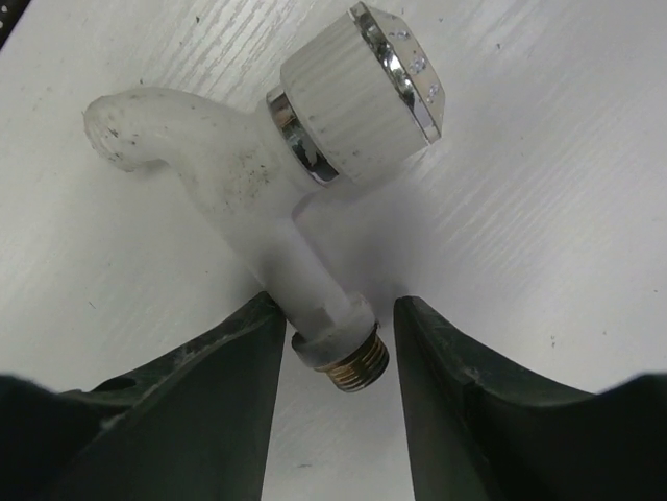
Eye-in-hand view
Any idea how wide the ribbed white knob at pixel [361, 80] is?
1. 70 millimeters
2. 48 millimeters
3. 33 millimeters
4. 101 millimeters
3
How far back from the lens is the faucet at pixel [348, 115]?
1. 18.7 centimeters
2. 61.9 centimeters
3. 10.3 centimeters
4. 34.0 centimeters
3
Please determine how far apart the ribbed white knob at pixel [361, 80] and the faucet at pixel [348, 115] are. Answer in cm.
0.8 centimeters
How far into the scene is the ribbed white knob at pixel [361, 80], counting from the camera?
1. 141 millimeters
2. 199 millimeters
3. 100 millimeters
3
